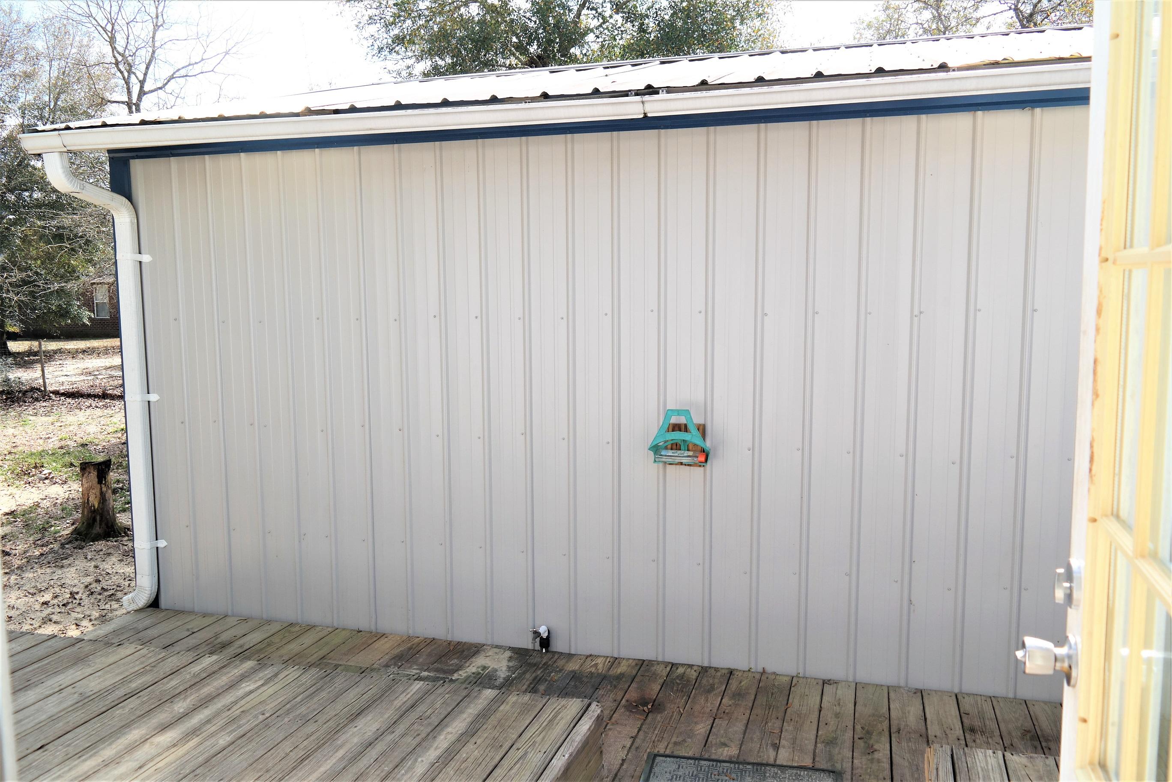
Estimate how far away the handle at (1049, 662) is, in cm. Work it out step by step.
Edge pixels: (1015, 655), (1078, 655)
True span ≈ 8.1 cm
Span in the image = 1078 − 1015 = 63 px
Focal length ≈ 880 px
Depth = focal length × true span ÷ span in the image = 880 × 8.1 ÷ 63 = 113.1 cm
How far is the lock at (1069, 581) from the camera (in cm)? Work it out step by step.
Edge pixels: (1069, 560), (1069, 607)
True span ≈ 6.1 cm
Span in the image = 607 − 560 = 47 px
Depth = focal length × true span ÷ span in the image = 880 × 6.1 ÷ 47 = 114.2 cm
